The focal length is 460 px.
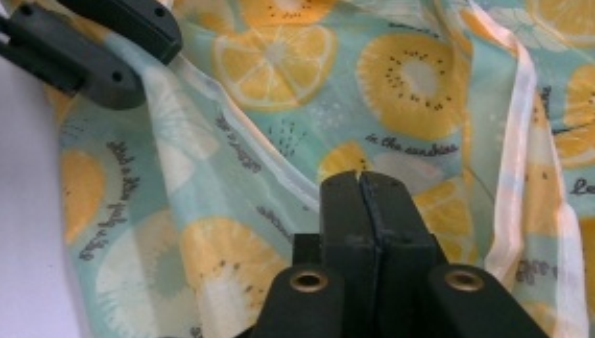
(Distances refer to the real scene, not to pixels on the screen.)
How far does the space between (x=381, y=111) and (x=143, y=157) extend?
9.2cm

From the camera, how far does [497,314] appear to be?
0.063 meters

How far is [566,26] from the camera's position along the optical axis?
199 mm

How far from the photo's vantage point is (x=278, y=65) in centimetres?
18.4

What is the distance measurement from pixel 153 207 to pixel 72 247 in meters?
0.029

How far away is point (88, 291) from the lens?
146mm

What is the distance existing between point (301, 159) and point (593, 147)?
10.7 cm

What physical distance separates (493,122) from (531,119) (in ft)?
0.047

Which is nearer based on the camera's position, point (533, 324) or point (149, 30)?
point (533, 324)

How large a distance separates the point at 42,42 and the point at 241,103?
0.236 feet

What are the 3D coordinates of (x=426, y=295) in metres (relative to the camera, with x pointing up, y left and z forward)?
(-0.020, -0.020, 0.070)

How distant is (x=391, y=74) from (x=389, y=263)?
0.115 metres

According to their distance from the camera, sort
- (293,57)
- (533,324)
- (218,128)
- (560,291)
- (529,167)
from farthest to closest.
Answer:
1. (293,57)
2. (218,128)
3. (529,167)
4. (560,291)
5. (533,324)

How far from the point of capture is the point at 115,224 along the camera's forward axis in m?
0.157

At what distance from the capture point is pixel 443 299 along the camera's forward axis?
6.7 centimetres

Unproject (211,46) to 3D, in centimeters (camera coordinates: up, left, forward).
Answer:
(5.0, 3.4, 18.7)

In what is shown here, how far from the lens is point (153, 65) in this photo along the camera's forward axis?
0.153m

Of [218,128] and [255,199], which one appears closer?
[255,199]

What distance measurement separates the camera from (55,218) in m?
0.180

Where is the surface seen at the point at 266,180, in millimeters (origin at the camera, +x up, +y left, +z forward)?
(-3, 9, 133)

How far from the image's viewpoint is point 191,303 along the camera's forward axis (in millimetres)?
133

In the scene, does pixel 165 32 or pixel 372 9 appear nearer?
pixel 165 32

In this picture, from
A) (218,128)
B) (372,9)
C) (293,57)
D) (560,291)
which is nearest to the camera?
(560,291)
